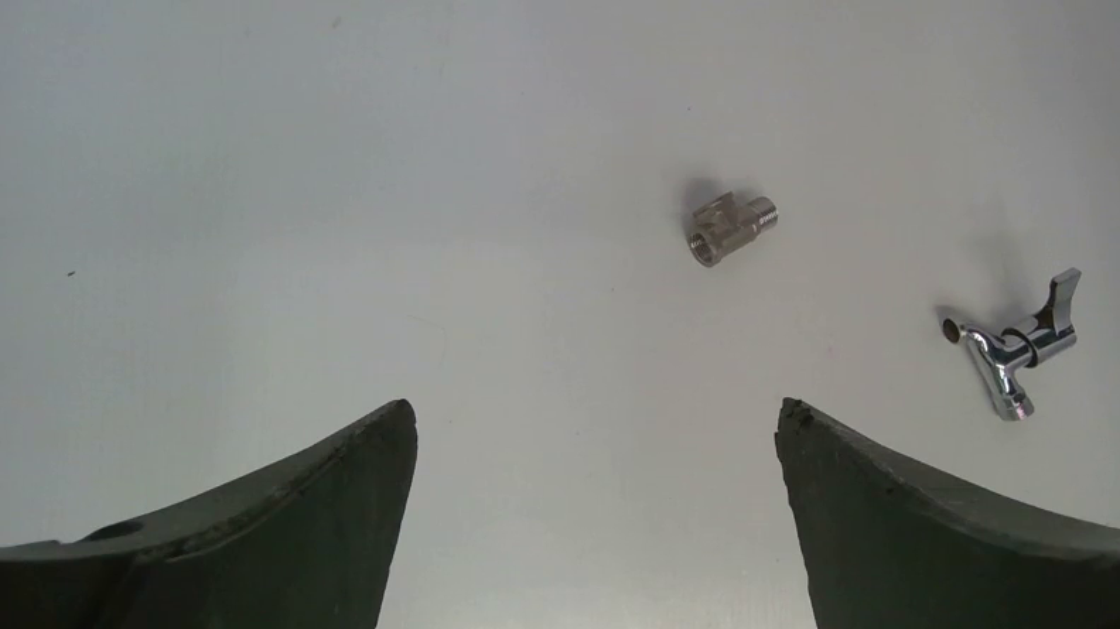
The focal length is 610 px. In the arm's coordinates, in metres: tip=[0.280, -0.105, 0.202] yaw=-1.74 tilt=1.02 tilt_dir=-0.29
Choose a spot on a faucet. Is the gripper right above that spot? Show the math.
Faucet: pixel (1013, 349)
Spot straight below the gripper: (534, 416)
Error right in the image ≈ 0.297 m
Error up in the image ≈ 0.039 m
Image right, in the arm's axes = (cos(yaw), sin(yaw)) = (cos(-1.74), sin(-1.74)) = (-0.168, -0.986)
Image up, in the arm's axes = (-sin(yaw), cos(yaw)) = (0.986, -0.168)
Move = error right × image right + error up × image up = 0.297 × (-0.168, -0.986) + 0.039 × (0.986, -0.168) = (-0.011, -0.299) m
Target = tip + move = (0.280, -0.105) + (-0.011, -0.299) = (0.269, -0.404) m
Length of the move = √((-0.011)² + (-0.299)²) = 0.299 m
Lined up (within 0.02 m)? 0.299 ≥ 0.02, so no
